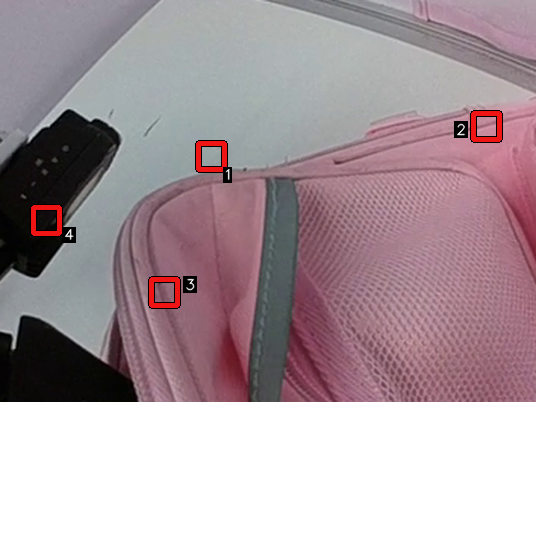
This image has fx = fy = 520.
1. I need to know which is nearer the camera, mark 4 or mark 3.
mark 3
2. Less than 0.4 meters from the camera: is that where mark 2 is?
yes
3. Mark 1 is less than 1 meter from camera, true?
yes
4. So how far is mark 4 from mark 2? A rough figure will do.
about 0.19 meters
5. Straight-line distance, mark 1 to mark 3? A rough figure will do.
about 0.34 meters
